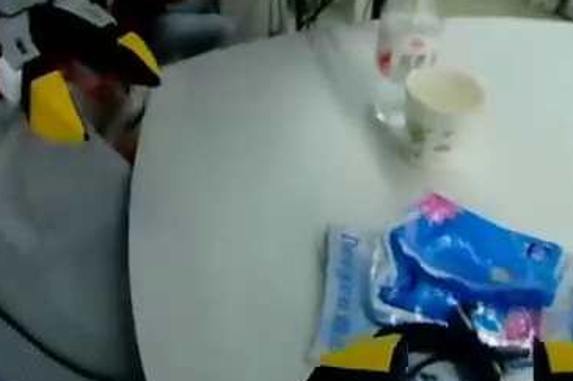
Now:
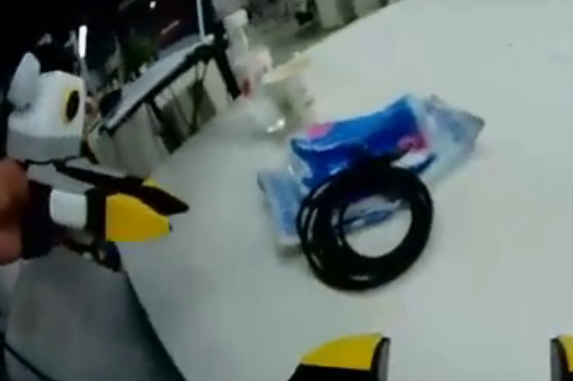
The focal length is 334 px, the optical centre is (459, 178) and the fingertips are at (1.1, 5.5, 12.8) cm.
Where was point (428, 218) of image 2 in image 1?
out of view
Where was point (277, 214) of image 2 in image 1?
[329, 305]
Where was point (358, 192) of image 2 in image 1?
[433, 349]
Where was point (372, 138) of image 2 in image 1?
[482, 296]
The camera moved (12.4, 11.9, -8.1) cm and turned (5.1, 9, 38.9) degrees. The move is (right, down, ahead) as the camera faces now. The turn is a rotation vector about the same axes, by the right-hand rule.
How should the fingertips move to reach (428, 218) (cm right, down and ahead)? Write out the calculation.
In image 1: out of view, so can't triangulate
Estimated depth: about 24.4 cm
Right of the camera = (x - centre x) * depth / focal length = (428 - 459) * 24.4 / 334 = -2.3 cm
Down from the camera = (y - centre y) * depth / focal length = (218 - 178) * 24.4 / 334 = 2.9 cm
From the fingertips = (right, down, depth) - fingertips = (-2.3, 2.9, 24.4) - (1.1, 5.5, 12.8) = (-3.4, -2.6, 11.6) cm
Between the fingers? no
